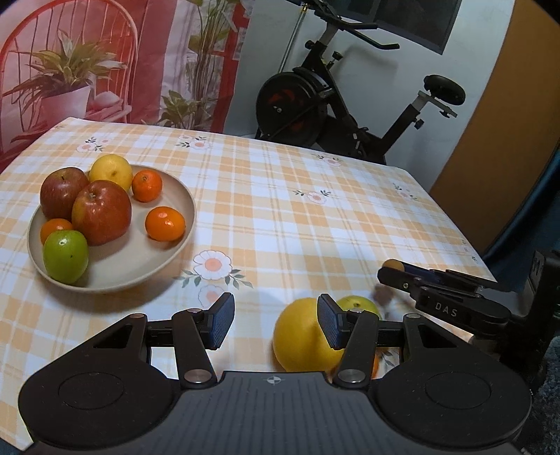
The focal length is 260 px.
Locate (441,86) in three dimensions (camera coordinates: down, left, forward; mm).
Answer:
(-607, -677, 764)

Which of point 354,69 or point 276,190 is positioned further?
point 354,69

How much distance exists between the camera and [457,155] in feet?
2.262

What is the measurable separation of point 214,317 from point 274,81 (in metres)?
1.545

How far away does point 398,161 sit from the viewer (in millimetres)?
1362

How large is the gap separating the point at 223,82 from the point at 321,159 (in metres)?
0.668

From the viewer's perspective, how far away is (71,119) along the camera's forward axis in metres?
0.427

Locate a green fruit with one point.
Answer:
(357, 303)

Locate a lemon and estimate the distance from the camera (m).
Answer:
[301, 340], 0.175 m

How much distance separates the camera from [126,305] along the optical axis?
7.93 inches

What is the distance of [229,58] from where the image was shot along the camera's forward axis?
0.845m

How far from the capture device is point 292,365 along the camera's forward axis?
0.177 metres

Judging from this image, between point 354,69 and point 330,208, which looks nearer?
point 330,208

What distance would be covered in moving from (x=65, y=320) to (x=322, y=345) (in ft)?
0.713

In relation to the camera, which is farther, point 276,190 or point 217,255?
point 276,190

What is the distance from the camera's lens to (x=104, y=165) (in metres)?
0.240

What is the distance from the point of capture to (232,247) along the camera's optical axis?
28.7 centimetres

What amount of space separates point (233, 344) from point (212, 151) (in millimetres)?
341

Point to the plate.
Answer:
(175, 244)

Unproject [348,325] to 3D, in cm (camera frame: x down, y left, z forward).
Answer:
(3.7, -3.1, 10.3)
